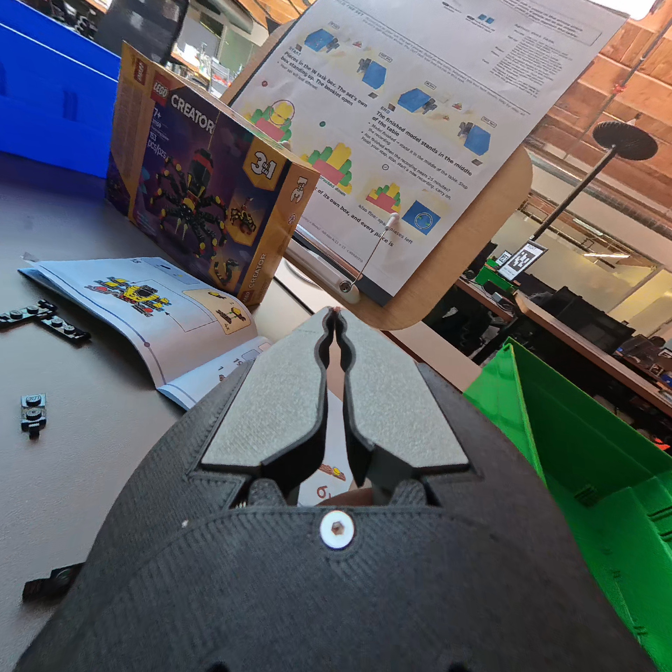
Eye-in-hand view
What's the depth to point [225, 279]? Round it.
around 26 cm
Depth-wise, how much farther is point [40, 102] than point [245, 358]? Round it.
around 4 cm
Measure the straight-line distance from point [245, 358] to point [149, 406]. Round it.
around 7 cm
